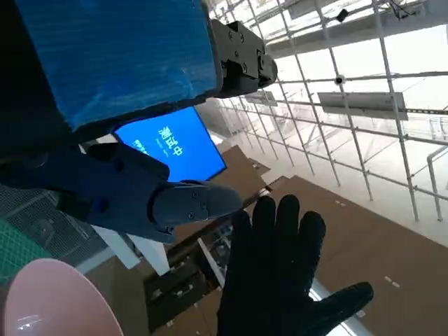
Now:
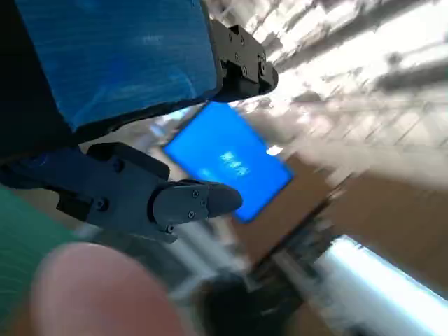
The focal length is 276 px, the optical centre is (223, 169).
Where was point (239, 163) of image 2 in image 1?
[176, 142]
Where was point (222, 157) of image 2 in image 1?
[160, 132]
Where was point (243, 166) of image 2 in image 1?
[179, 145]
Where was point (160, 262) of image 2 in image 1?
[72, 231]
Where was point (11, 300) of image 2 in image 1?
out of view
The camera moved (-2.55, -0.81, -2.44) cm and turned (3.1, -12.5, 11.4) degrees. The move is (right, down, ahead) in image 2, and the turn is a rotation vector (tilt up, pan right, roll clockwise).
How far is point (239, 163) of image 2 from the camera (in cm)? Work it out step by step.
Match in image 1: (176, 142)
Lens distortion: small
With the camera's turn undone = (176, 142) rotated by (-3.1, 12.5, -11.4) degrees = (233, 161)
Disparity in x = 233 - 239 = -6 px, too small to triangulate
Depth by eye ≈ 144.4 cm
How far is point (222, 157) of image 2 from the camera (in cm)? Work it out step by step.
Match in image 1: (160, 132)
Lens distortion: small
With the camera's turn undone = (160, 132) rotated by (-3.1, 12.5, -11.4) degrees = (217, 155)
Disparity in x = 217 - 222 = -5 px, too small to triangulate
Depth by eye ≈ 143.6 cm
